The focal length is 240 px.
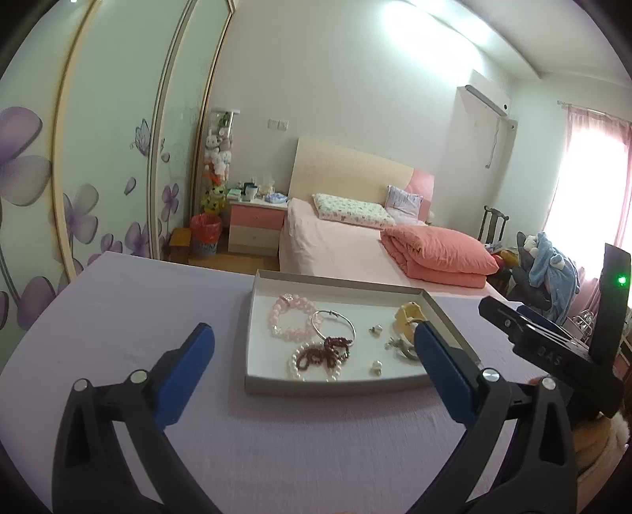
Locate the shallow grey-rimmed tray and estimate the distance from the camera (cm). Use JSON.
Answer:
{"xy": [316, 386], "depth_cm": 22.1}

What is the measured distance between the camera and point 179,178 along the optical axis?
5.164 feet

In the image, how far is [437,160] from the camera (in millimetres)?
2251

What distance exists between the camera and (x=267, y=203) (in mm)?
1867

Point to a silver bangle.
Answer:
(334, 324)

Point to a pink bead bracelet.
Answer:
(290, 320)

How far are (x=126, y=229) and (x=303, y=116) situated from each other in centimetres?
168.1

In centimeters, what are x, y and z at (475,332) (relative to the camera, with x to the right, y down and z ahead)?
(32.8, 15.2, 40.2)

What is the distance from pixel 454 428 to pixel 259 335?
0.924 feet

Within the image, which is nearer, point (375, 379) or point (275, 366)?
point (375, 379)

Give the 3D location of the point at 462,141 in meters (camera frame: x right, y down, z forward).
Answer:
(1.698, -1.345, 2.186)

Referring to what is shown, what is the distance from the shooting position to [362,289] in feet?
1.406

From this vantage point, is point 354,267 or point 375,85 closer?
point 354,267

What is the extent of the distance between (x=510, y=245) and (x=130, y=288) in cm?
327.7

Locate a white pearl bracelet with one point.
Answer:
(311, 363)

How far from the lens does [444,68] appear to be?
5.784ft

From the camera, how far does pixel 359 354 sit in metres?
0.308

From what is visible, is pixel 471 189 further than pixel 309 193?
Yes

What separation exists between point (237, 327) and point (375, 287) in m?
0.252

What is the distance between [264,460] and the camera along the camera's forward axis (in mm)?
156

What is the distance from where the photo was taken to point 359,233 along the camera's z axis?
1725mm

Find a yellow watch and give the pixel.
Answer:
[407, 316]
